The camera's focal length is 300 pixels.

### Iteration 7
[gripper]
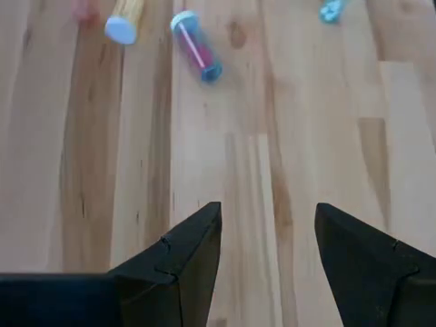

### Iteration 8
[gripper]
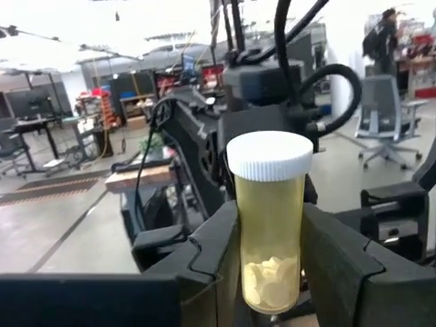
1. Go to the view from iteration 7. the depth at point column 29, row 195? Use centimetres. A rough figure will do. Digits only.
24
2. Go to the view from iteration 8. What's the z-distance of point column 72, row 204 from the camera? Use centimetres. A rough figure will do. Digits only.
353
